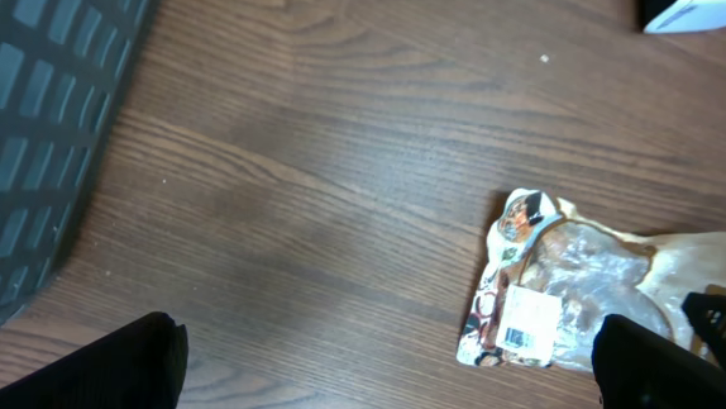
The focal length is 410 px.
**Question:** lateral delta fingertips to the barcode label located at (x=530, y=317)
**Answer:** Right by 11.9 centimeters

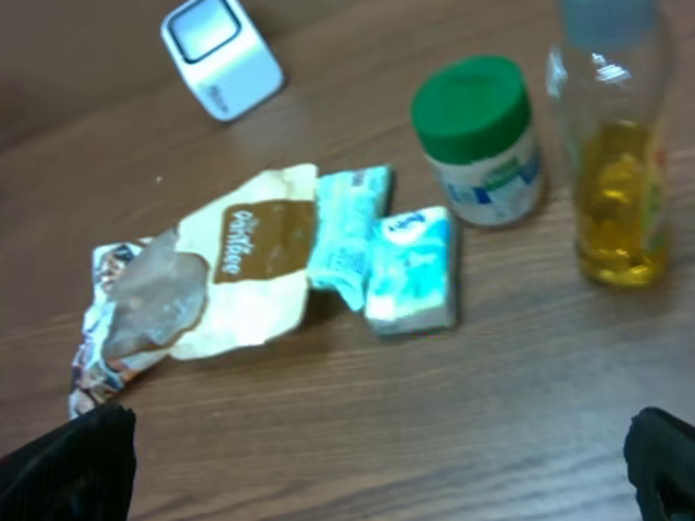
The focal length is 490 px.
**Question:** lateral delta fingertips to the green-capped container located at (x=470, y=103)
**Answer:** Right by 4.0 centimeters

